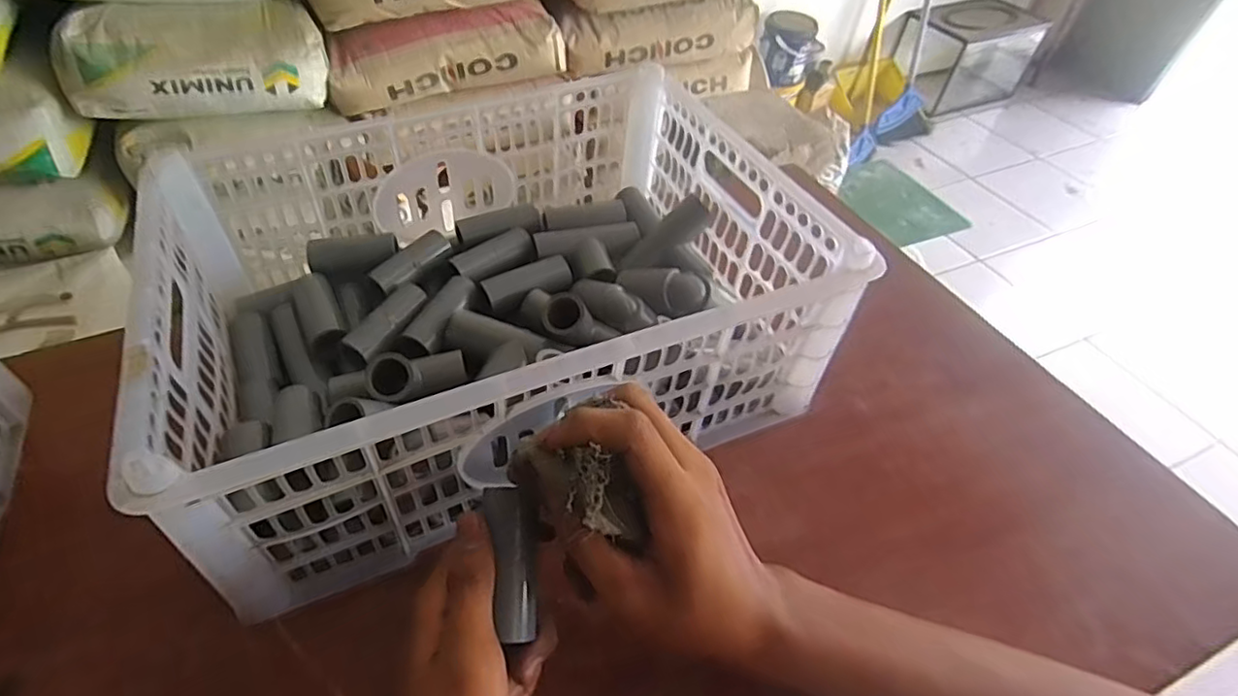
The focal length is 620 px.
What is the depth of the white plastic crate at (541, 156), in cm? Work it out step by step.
Endpoints: (111, 507), (850, 228)
Physical span: about 56.0 cm
Span in the image = sqrt((850 - 111)^2 + (507 - 228)^2) = 790 px
Distance = focal length * physical span / span in the image = 620 * 56.0 / 790 = 43.9 cm
